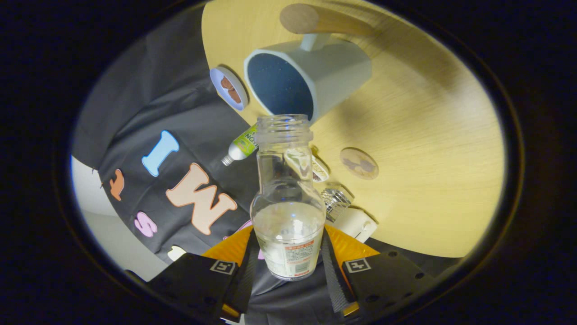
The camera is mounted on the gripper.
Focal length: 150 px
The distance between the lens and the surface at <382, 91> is 13.4 centimetres.
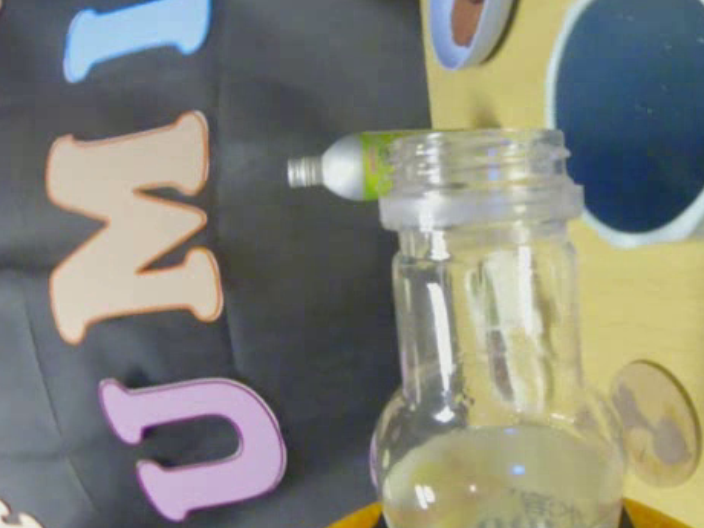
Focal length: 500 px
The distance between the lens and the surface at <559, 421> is 9.0 centimetres.
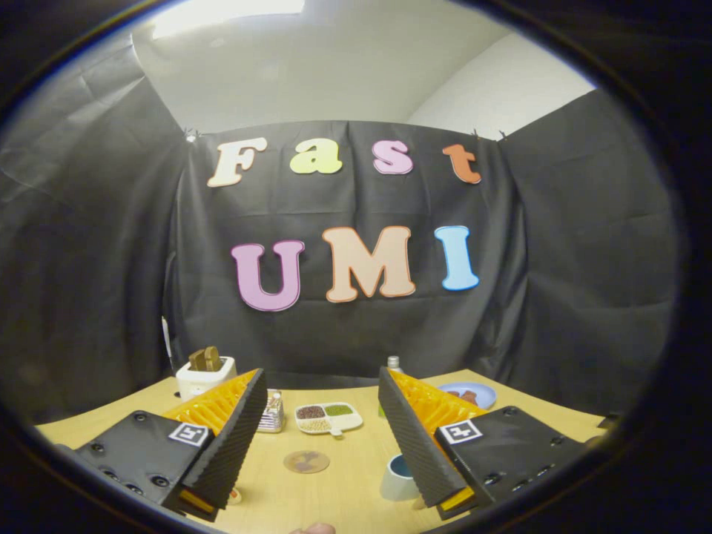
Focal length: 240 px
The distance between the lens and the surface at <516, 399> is 45.2 centimetres.
